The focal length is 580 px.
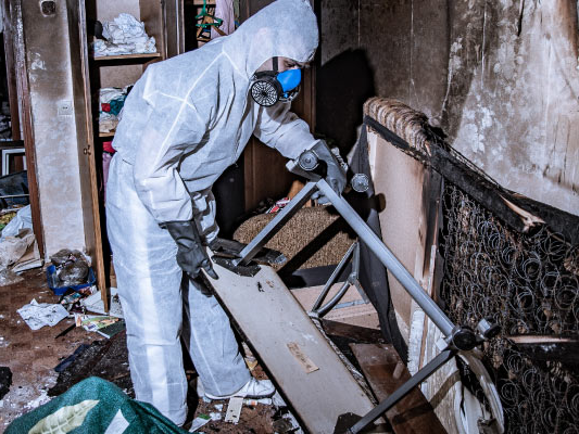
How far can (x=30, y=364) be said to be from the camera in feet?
9.57

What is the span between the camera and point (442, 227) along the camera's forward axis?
2.09m

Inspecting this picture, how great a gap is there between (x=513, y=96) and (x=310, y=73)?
1704mm

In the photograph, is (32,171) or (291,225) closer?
(291,225)

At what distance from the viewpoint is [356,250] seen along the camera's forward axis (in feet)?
9.88

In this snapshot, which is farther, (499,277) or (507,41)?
(507,41)

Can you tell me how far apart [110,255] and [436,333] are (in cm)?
230

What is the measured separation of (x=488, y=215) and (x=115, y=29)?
8.38 feet

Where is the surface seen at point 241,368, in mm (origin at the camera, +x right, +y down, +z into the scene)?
(-216, 684, 2639)

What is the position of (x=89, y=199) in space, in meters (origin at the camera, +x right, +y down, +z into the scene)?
(-1.25, -0.11, 3.66)

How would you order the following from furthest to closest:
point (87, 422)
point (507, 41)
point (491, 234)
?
point (507, 41) > point (491, 234) > point (87, 422)

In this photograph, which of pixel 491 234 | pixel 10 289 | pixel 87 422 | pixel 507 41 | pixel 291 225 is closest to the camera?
pixel 87 422

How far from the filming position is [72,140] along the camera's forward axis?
3.86 metres

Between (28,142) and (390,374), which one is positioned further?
(28,142)

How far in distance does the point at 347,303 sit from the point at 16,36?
8.40 feet

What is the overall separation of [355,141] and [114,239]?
2.11 meters

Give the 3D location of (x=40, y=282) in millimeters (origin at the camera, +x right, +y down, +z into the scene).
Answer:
(-1629, 430, 3816)

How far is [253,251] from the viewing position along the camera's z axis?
213 centimetres

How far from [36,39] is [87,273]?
1.49 metres

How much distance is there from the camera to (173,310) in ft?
7.63

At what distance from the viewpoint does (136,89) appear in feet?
7.07

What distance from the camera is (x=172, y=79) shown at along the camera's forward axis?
6.56ft

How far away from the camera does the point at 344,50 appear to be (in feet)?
12.6
